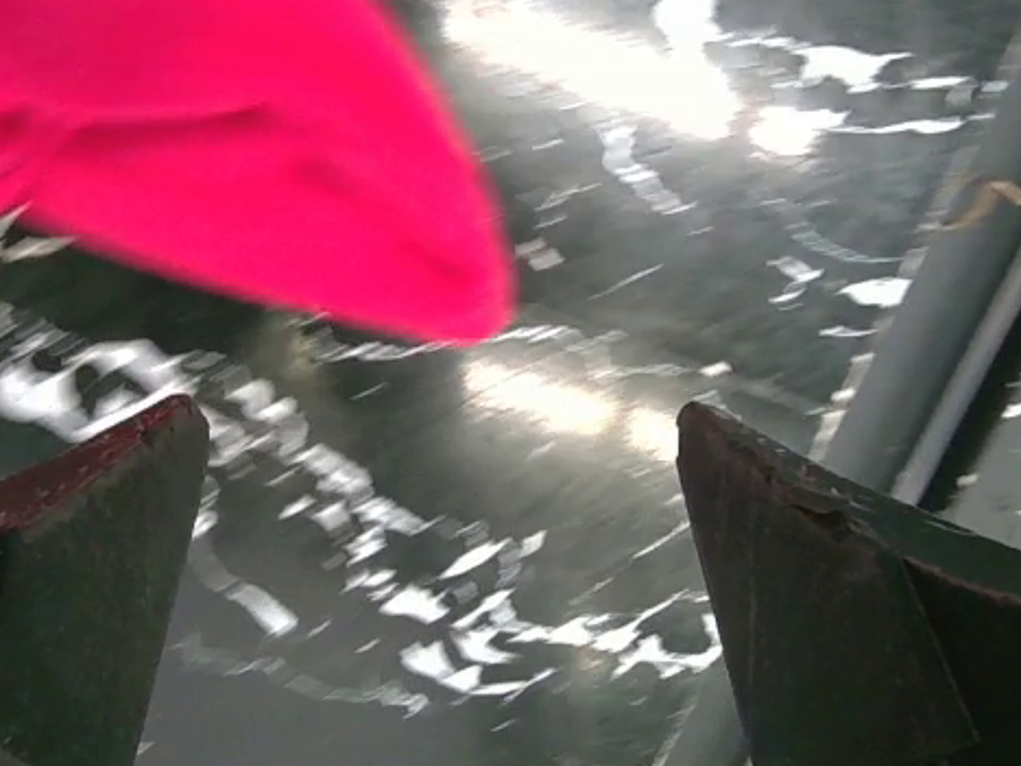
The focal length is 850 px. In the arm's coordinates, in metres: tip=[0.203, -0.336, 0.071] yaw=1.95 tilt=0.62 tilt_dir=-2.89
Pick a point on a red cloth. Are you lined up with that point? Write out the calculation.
Red cloth: pixel (20, 7)
Where the gripper would land if lowered straight down: (427, 340)
Error right in the image ≈ -0.075 m
Error up in the image ≈ 0.070 m
Image right, in the arm's axes = (cos(yaw), sin(yaw)) = (cos(1.95), sin(1.95)) = (-0.370, 0.929)
Image up, in the arm's axes = (-sin(yaw), cos(yaw)) = (-0.929, -0.370)
Move = error right · image right + error up · image up = -0.075 · (-0.370, 0.929) + 0.070 · (-0.929, -0.370) = (-0.037, -0.096) m
Goal = tip + move = (0.203, -0.336) + (-0.037, -0.096) = (0.166, -0.432) m
Length of the move = √((-0.037)² + (-0.096)²) = 0.103 m
Lined up (within 0.02 m)? 0.103 ≥ 0.02, so no
